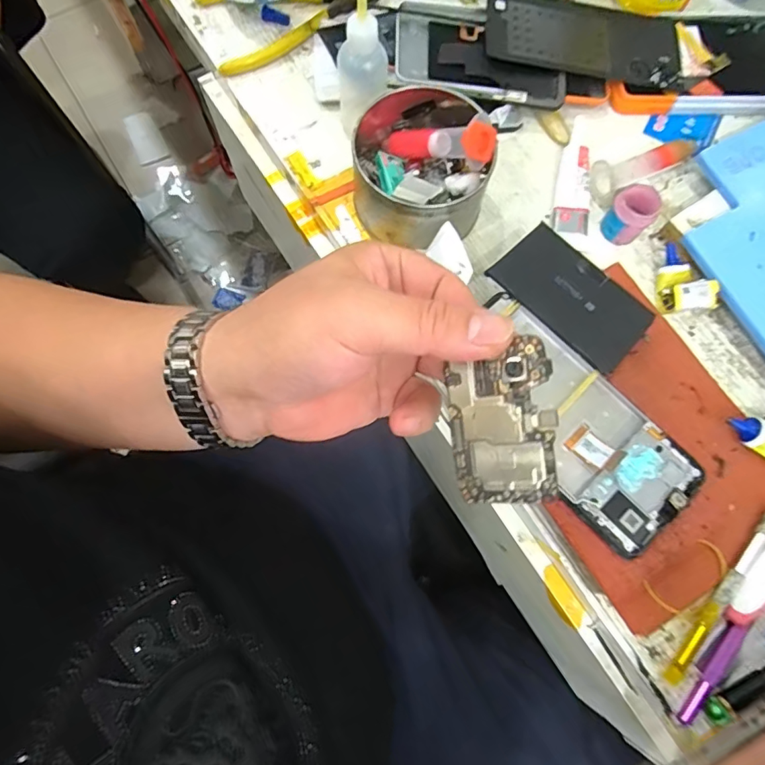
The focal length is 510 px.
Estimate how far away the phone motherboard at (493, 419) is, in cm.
20.7
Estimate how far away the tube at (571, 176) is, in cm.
37.9
